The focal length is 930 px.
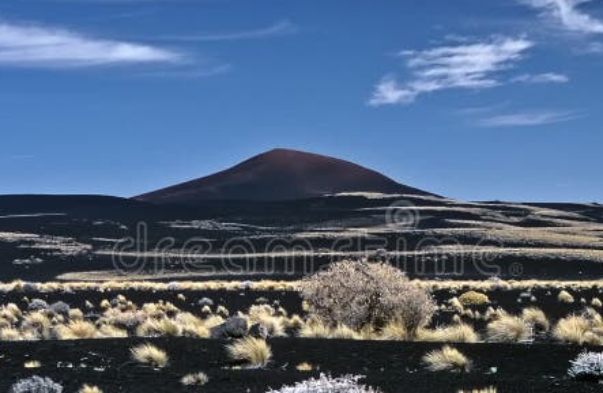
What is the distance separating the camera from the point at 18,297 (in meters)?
43.9

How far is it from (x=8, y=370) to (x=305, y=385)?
8453 millimetres

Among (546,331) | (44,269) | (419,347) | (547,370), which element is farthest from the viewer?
(44,269)

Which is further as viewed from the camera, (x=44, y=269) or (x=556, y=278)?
(x=44, y=269)

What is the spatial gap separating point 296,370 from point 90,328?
9.58 meters

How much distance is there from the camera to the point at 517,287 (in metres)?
46.4

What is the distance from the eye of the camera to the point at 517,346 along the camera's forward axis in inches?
811

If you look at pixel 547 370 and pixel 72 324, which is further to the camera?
pixel 72 324

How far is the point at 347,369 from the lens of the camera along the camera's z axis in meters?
17.2

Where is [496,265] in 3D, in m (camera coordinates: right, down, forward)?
(13.67, 4.88, 64.75)

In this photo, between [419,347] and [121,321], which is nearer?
[419,347]

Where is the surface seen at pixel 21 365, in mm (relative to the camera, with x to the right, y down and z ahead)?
(-5464, 3293, 18047)

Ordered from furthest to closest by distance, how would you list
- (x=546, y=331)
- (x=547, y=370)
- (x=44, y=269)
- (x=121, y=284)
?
(x=44, y=269) → (x=121, y=284) → (x=546, y=331) → (x=547, y=370)

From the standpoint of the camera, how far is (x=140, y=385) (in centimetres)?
1516

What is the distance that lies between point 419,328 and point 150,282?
3767 cm

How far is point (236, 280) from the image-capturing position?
57.0m

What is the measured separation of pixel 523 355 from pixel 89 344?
9.50 m

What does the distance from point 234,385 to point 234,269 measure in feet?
170

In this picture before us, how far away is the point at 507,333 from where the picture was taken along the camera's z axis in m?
23.2

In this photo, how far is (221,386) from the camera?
1504cm

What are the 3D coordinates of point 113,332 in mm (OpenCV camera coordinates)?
(-5340, 3875, 26325)

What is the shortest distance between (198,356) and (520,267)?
1885 inches

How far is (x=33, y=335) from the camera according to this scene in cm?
2567
